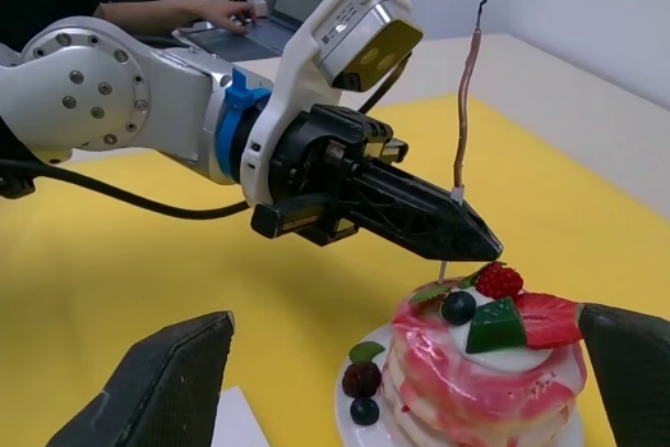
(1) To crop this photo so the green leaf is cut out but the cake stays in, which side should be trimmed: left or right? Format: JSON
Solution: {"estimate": "left"}
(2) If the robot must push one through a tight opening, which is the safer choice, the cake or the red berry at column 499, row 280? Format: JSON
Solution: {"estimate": "the red berry"}
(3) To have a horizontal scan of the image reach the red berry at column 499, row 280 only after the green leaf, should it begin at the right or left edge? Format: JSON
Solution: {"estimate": "left"}
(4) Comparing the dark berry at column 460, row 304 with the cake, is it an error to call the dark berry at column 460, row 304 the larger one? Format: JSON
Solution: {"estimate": "yes"}
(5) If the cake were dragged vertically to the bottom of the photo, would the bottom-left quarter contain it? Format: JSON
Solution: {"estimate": "no"}
